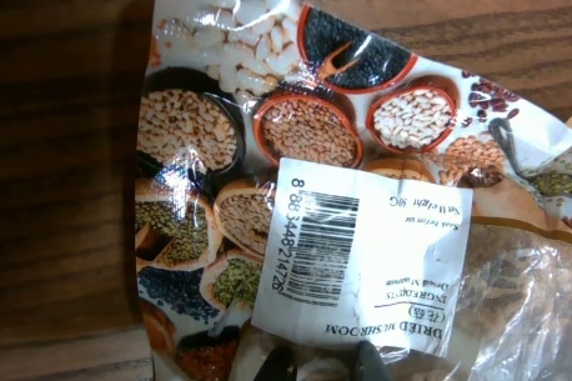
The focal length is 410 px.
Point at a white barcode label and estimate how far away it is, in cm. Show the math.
Location: (369, 230)
Edges: (268, 246), (458, 279)
Span in the image = √((458 - 268)² + (279 - 246)²) = 193 px
Actual span ≈ 4.4 cm
Distance = focal length · actual span / span in the image = 410 · 4.4 / 193 = 9.3 cm
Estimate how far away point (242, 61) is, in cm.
7.8
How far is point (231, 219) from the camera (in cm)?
8.4
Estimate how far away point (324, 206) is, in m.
0.085
